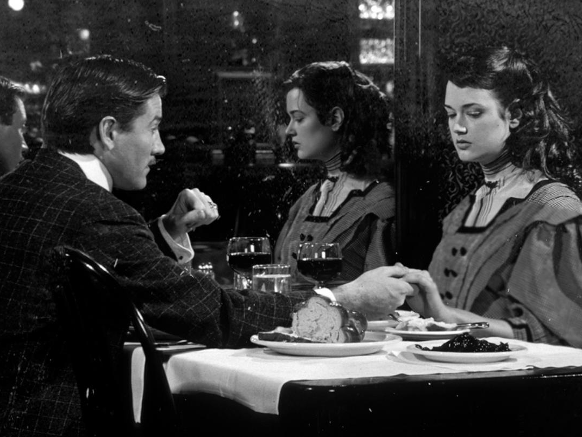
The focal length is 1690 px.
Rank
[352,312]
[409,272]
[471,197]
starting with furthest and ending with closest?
[471,197] → [409,272] → [352,312]

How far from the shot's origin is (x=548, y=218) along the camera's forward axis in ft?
17.5

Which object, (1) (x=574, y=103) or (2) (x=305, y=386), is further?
(1) (x=574, y=103)

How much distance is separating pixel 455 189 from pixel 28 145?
147cm

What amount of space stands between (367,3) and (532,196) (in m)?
1.15

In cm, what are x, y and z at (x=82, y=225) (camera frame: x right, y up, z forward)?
(-45, -1, 363)

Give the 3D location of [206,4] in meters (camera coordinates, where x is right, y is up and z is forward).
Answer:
(-0.30, 0.75, 5.97)

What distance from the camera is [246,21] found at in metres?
6.03

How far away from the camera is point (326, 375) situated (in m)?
3.20

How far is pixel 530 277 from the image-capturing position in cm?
535

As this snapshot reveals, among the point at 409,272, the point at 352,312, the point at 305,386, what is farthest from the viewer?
the point at 409,272

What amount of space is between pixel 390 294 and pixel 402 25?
81.0 inches

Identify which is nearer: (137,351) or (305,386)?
(305,386)

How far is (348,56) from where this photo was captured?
242 inches

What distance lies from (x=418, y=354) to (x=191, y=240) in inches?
95.4

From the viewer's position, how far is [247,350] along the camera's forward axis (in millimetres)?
3869

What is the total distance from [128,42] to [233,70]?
15.8 inches

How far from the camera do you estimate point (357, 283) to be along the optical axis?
13.9ft

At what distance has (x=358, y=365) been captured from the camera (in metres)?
3.45

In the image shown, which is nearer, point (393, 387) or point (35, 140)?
point (393, 387)

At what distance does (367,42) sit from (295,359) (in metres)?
2.77

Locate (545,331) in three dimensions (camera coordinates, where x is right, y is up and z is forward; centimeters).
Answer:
(80, -36, 533)

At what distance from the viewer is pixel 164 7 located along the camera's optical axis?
5.91m
